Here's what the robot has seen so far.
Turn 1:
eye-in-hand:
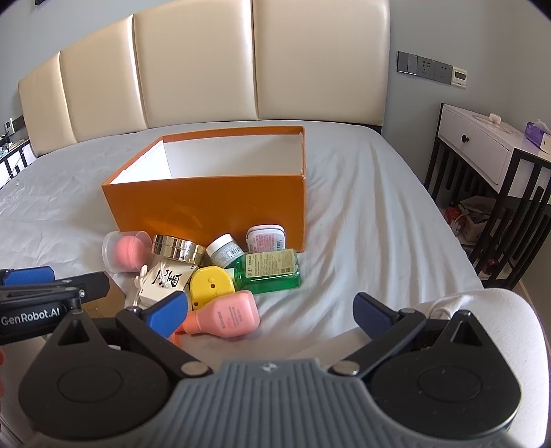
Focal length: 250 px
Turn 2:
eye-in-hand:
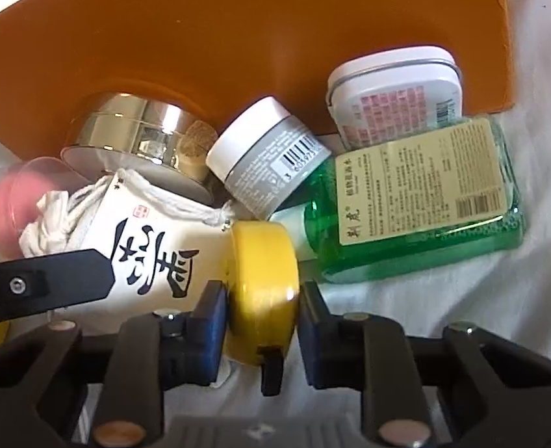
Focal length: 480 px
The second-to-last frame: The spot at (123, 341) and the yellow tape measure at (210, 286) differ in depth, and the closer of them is the spot at (123, 341).
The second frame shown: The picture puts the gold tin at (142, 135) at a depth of 19.0 centimetres.
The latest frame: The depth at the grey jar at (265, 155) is 17.3 centimetres.
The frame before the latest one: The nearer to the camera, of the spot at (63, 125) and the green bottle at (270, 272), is the green bottle at (270, 272).
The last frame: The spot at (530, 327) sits 14.4 centimetres from the camera.
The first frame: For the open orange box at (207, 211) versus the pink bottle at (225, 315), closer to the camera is the pink bottle.
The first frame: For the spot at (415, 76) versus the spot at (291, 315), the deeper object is the spot at (415, 76).
